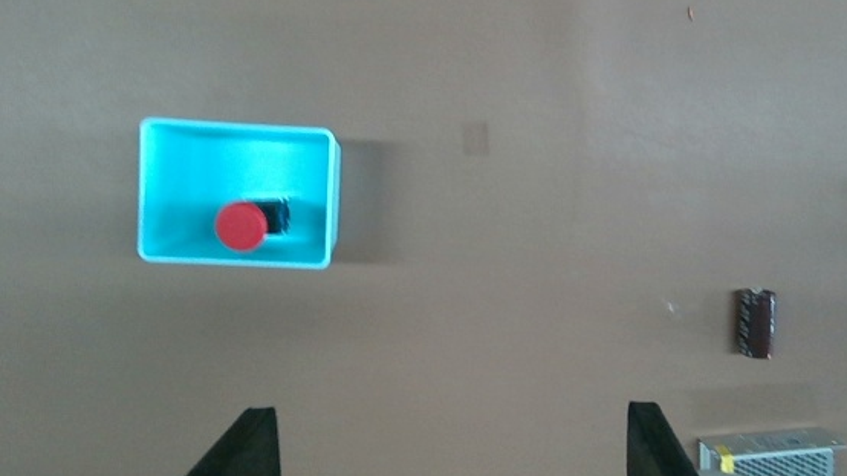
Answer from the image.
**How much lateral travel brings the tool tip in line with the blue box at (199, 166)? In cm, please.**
Left 25.1 centimeters.

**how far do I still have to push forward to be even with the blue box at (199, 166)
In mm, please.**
364 millimeters.

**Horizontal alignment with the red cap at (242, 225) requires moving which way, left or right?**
Left.

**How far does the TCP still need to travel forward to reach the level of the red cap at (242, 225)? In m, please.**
0.288 meters.

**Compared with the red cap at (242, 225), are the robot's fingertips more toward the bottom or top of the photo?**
Bottom.

